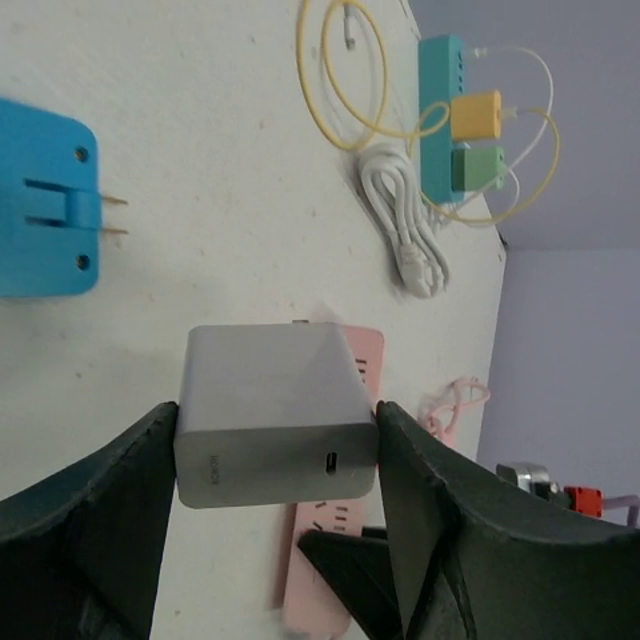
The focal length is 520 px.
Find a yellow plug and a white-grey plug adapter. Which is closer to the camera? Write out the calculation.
Yellow plug: at (478, 112), depth ≈ 48.9 cm
White-grey plug adapter: at (276, 420), depth ≈ 13.1 cm
Comparison: 13.1 < 48.9
Answer: white-grey plug adapter
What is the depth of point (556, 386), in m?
0.841
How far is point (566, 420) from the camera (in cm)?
81.7
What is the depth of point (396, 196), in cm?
40.6
